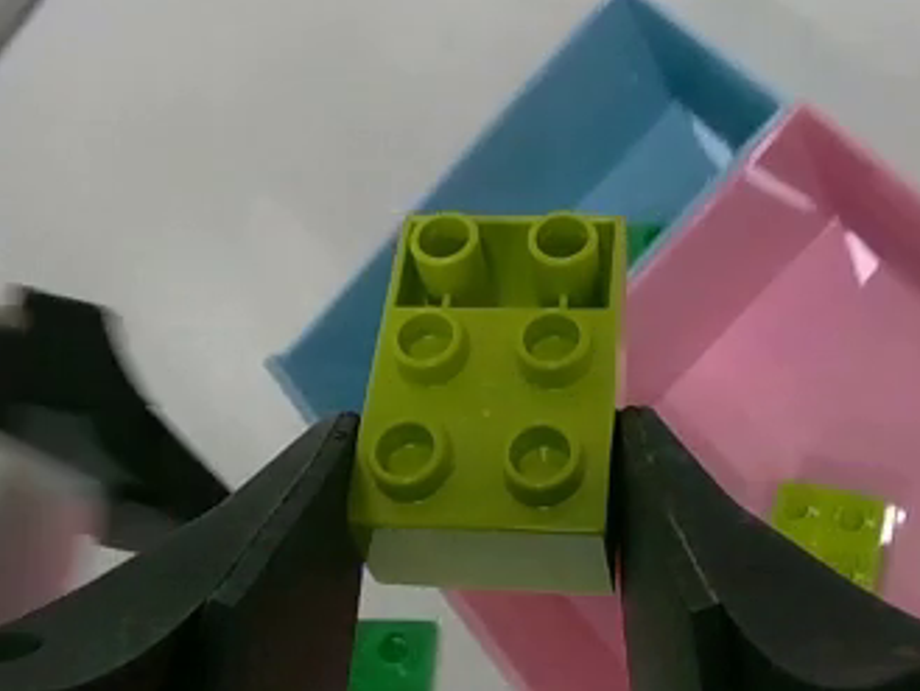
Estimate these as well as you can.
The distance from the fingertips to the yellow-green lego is 0.016 meters.
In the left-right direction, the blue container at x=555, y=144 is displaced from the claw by 0.014 meters right.
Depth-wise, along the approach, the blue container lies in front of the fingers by 0.189 meters.
